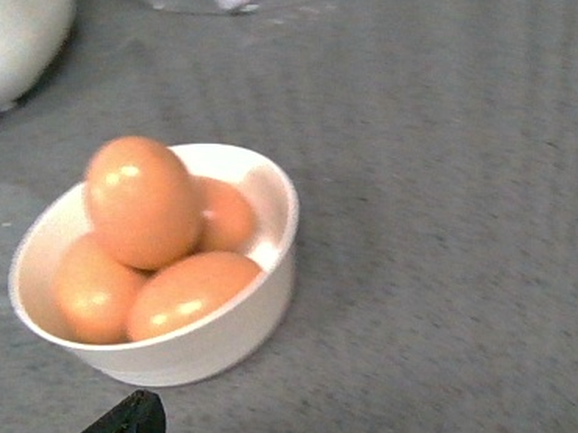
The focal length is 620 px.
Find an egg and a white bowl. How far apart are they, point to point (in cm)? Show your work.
Egg: at (191, 288), depth ≈ 23.3 cm
White bowl: at (199, 350), depth ≈ 22.9 cm
Gap in the image plane ≈ 2.3 cm
Depth gap = 23.3 - 22.9 = 0.4 cm
Straight-line distance = √(gap in the image plane² + depth gap²) = √(2.3² + 0.4²) = 2.3 cm
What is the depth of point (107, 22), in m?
0.53
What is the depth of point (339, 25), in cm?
46.4
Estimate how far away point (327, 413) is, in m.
0.24
